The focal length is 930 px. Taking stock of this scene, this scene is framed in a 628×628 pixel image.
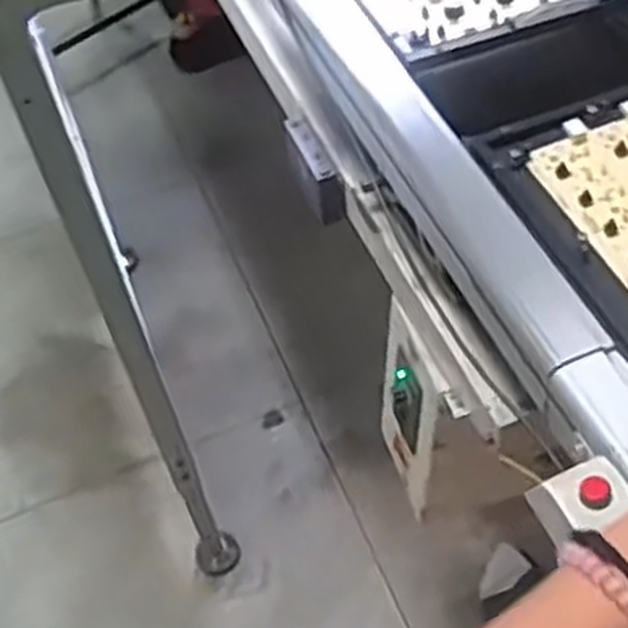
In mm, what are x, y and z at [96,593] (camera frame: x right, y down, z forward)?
(-281, 370, 1306)

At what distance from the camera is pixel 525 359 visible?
1.979ft

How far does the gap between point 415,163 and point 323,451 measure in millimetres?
791

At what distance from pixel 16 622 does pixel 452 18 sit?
0.939 m

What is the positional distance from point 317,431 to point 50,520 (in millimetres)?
389

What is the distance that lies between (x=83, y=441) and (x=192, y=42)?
0.943 meters

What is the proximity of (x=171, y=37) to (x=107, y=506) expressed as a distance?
1107 mm

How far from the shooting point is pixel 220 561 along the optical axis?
133.4cm

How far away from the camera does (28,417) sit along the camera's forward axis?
1.573m

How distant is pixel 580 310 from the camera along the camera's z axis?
0.596 m

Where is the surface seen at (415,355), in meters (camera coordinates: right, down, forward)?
(0.091, 0.037, 0.814)

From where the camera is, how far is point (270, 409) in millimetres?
1488

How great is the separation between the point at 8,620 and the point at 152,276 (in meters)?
0.677

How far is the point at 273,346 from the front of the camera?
5.190ft

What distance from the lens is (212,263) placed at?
5.724 ft

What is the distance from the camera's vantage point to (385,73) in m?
0.787

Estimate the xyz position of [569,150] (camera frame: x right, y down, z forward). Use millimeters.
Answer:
(199, -127, 703)

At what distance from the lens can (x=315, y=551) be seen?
1336mm
